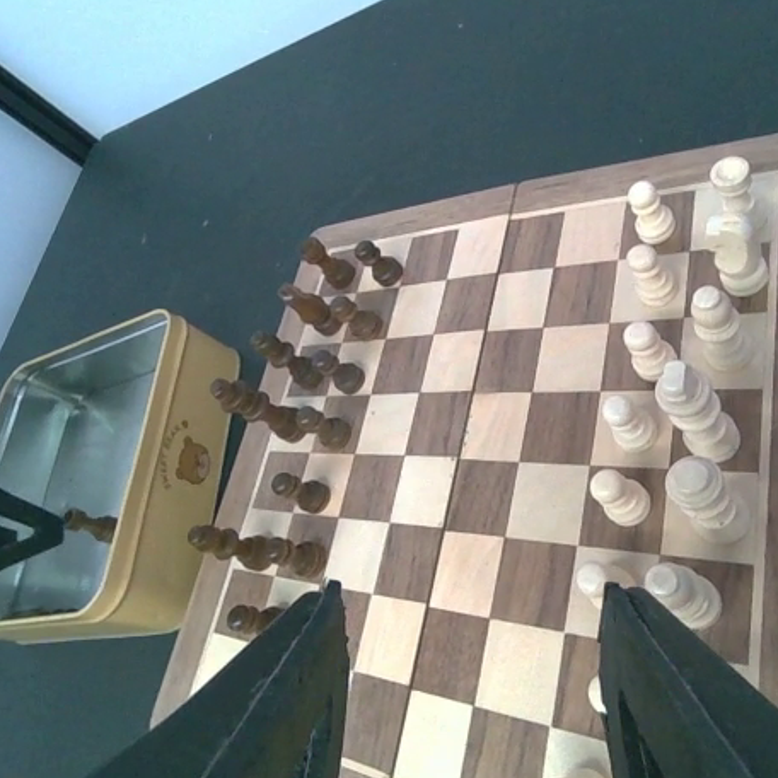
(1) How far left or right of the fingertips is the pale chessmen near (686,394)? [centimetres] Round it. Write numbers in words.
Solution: Six centimetres to the right.
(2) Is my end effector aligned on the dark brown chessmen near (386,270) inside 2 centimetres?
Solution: No.
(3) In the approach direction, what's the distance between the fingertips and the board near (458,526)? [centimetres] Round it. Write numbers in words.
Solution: Fifteen centimetres.
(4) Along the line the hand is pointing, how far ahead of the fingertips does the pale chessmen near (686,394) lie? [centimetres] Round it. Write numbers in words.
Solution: Ten centimetres.
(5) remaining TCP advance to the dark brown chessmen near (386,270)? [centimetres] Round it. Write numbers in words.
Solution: Twenty-seven centimetres.
